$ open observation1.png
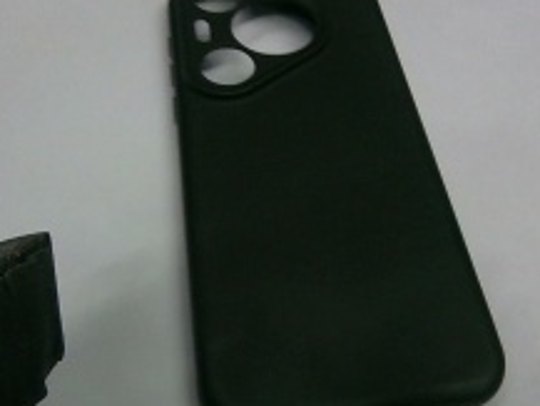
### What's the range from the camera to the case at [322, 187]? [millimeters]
156 mm.

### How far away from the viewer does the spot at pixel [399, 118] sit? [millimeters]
171 mm.

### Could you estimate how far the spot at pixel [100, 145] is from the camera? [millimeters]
173 mm.

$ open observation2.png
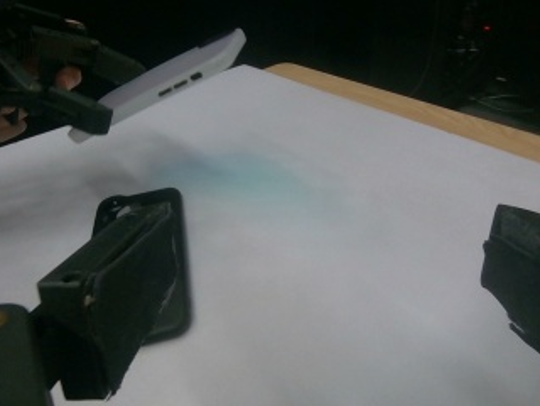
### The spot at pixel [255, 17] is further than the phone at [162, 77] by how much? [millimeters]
1098 mm.

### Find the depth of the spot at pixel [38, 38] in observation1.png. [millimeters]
198 mm.

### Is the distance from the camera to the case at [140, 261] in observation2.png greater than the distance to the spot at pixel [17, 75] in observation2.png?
Nope.

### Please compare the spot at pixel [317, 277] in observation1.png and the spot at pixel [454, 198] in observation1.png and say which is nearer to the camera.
The spot at pixel [317, 277] in observation1.png.

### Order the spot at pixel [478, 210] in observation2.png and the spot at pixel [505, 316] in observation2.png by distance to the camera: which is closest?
The spot at pixel [505, 316] in observation2.png.

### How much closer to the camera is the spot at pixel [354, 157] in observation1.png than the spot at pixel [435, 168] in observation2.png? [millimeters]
196 mm.

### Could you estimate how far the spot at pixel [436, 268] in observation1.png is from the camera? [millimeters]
144 mm.

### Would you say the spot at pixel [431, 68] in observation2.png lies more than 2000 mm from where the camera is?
Nope.

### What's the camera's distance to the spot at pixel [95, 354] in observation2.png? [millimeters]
65 mm.

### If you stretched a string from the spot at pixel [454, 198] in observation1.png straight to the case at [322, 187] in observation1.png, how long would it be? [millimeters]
44 mm.

